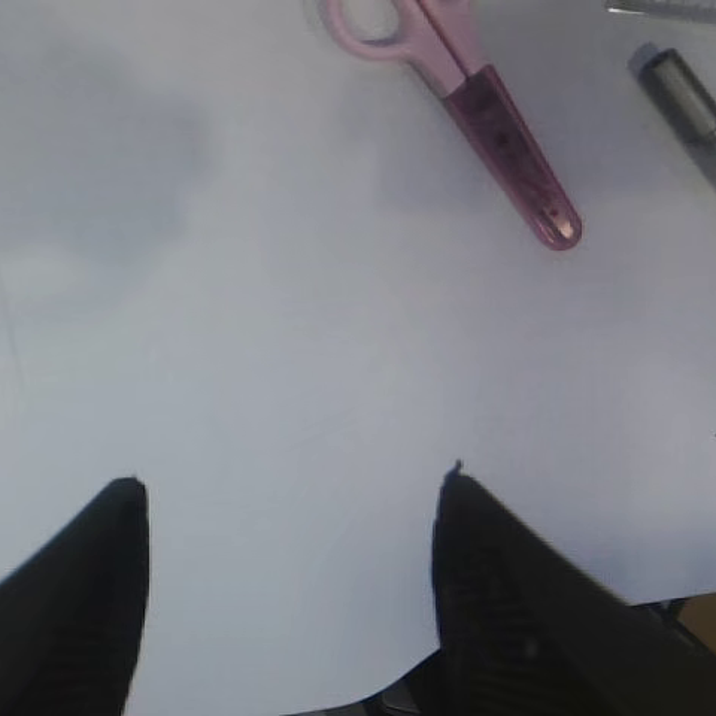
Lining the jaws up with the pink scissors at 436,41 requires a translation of 4.7 cm right and 7.5 cm up.
